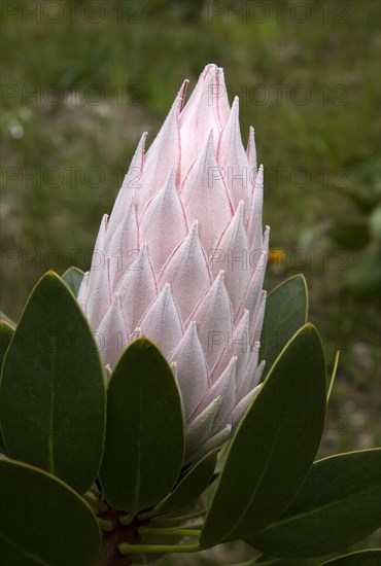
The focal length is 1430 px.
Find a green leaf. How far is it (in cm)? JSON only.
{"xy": [271, 444], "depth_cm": 45.4}
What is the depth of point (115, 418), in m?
0.455
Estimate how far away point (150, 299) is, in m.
0.465
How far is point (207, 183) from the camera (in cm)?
46.3
